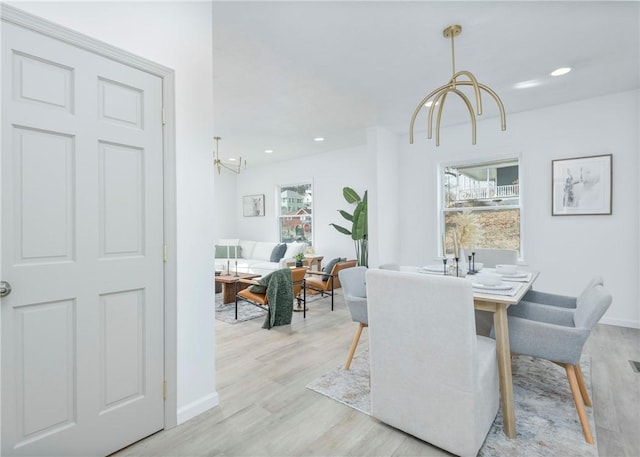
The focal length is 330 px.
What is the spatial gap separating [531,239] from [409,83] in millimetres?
2535

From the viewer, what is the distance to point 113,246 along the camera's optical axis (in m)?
1.68

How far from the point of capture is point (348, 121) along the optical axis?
15.5ft

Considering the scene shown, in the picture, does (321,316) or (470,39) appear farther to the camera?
(321,316)

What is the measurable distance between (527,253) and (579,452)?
2.99 metres

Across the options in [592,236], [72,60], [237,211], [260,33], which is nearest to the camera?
[72,60]

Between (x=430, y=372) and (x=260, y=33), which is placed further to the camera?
(x=260, y=33)

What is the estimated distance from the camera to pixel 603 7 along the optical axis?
2.23 meters

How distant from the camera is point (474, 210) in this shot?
15.5ft

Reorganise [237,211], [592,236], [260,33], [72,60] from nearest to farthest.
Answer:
[72,60]
[260,33]
[592,236]
[237,211]

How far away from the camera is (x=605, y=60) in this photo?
2.95 metres

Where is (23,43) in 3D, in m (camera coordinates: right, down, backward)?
(-1.26, -0.79, -1.40)

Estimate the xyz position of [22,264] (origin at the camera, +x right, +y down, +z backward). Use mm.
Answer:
(-1284, 155, -1414)

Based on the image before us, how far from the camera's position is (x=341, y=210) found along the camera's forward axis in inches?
247

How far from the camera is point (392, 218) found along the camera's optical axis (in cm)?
518

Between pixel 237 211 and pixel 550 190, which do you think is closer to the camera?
pixel 550 190

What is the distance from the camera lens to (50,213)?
1491mm

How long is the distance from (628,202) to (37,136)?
202 inches

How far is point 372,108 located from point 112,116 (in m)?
3.18

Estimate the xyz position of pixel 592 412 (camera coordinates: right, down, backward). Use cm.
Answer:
(169, 114, -203)

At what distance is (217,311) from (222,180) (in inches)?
181

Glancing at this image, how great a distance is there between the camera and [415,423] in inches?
69.0

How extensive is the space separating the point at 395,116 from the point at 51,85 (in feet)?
12.6
